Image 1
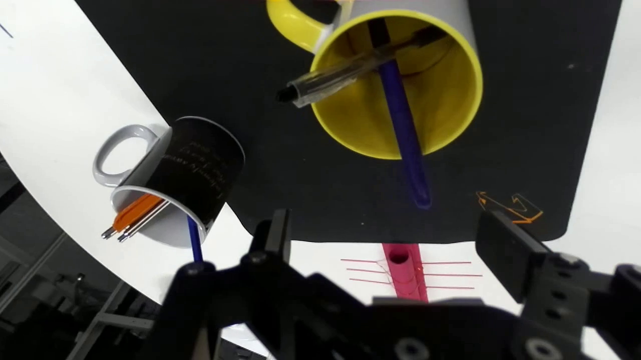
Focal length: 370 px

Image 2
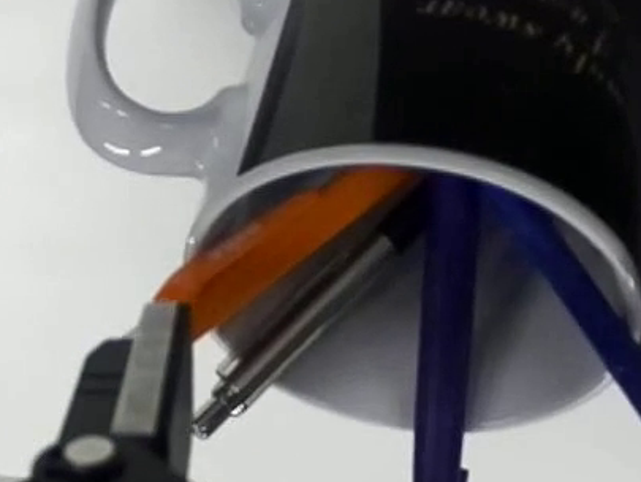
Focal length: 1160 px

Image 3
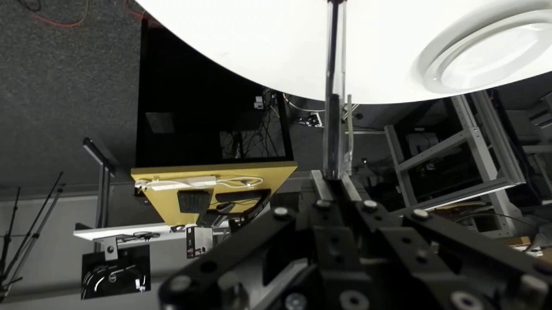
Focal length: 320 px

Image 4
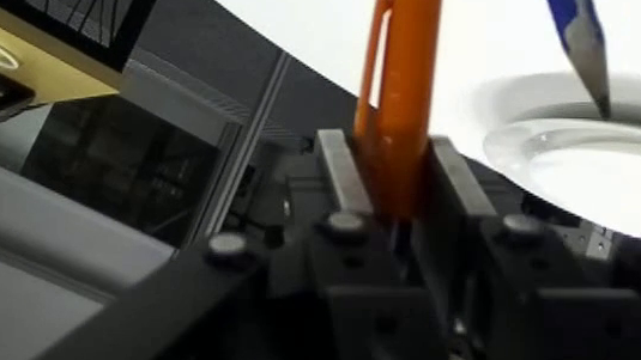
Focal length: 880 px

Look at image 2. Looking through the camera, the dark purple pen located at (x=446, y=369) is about 23.5 cm away.
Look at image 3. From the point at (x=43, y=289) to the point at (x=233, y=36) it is 346.8 cm.
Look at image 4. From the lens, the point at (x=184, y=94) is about 361.2 cm away.
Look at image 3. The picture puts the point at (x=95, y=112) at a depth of 198.0 cm.
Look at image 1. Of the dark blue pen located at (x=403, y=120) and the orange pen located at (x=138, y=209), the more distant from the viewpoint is the orange pen.
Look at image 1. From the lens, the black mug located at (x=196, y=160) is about 32.0 cm away.
